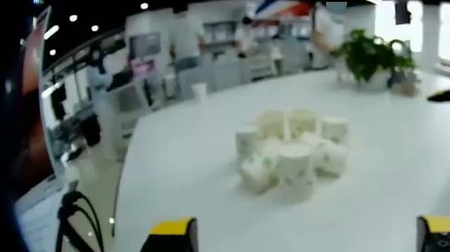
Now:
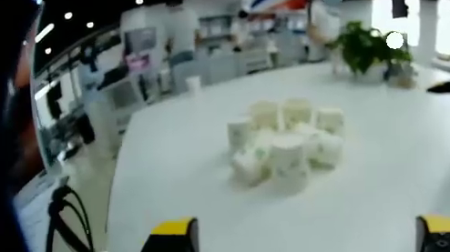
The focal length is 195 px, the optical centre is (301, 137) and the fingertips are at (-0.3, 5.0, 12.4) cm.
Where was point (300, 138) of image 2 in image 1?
[306, 148]
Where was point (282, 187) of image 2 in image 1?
[289, 195]
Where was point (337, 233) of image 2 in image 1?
[342, 239]
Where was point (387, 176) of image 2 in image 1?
[390, 184]
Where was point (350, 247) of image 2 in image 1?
out of view
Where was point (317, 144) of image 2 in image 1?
[323, 153]
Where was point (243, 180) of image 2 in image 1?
[251, 188]
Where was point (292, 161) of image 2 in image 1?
[299, 170]
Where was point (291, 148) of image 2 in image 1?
[298, 157]
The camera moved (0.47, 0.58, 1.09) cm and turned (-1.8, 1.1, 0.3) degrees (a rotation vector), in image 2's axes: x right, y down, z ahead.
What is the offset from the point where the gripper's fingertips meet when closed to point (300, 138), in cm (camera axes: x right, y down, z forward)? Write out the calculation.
Same point in image 1: (306, 148)
Lens distortion: small
With the camera's turn undone = (306, 148) rotated by (1.8, -1.1, -0.3) degrees = (302, 142)
Shift in y = 142 - 138 = 4 px, too small to triangulate
Estimated depth: about 29.0 cm
Right of the camera = (x - centre x) * depth / focal length = (300 - 301) * 29.0 / 195 = -0.1 cm
Down from the camera = (y - centre y) * depth / focal length = (138 - 137) * 29.0 / 195 = 0.1 cm
From the fingertips = (right, down, depth) - fingertips = (-0.1, 0.1, 29.0) - (-0.3, 5.0, 12.4) = (0.2, -4.9, 16.6) cm
Would closing now pinch that exact spot? no
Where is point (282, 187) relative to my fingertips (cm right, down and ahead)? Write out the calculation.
Same point in image 1: (289, 195)
Lens distortion: small
With the camera's turn undone = (289, 195) rotated by (1.8, -1.1, -0.3) degrees = (286, 189)
Shift in x = 286 - 282 = 4 px, too small to triangulate
Estimated depth: about 30.5 cm
Right of the camera: about -3.0 cm
Down from the camera: about 8.1 cm
From the fingertips = (right, down, depth) - fingertips = (-3.0, 8.1, 30.5) - (-0.3, 5.0, 12.4) = (-2.7, 3.1, 18.1) cm
Would closing now pinch that exact spot? no
